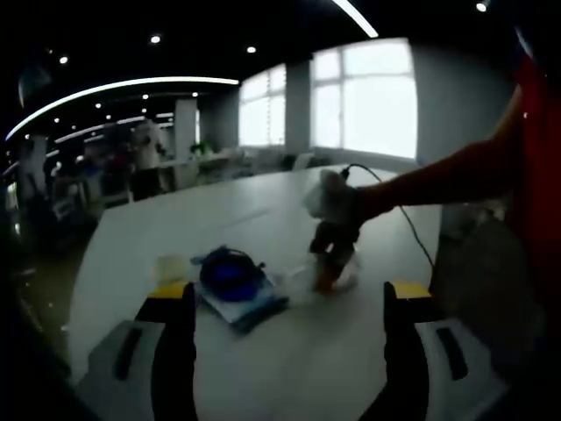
Input: At what distance from the camera does the surface at (x=259, y=249) appear, in m?
Output: 0.448
Input: Next: the surface at (x=384, y=69) or the surface at (x=329, y=334), which is closer to the camera?
Output: surface at (x=329, y=334)
Input: Could you estimate how far the surface at (x=265, y=321) is from the camera, in m?
Output: 0.247
Input: How far is the surface at (x=261, y=293) from me, looking through this camera, in m?
Output: 0.298
Input: Camera distance of the surface at (x=158, y=242), in m?
Output: 0.439
Input: Please verify whether the lens is less than 0.2 metres from the surface at (x=291, y=306). Answer yes or no.
Output: no
Input: Distance between the surface at (x=265, y=321) and the surface at (x=158, y=242) please
(Unit: m)
Output: 0.399
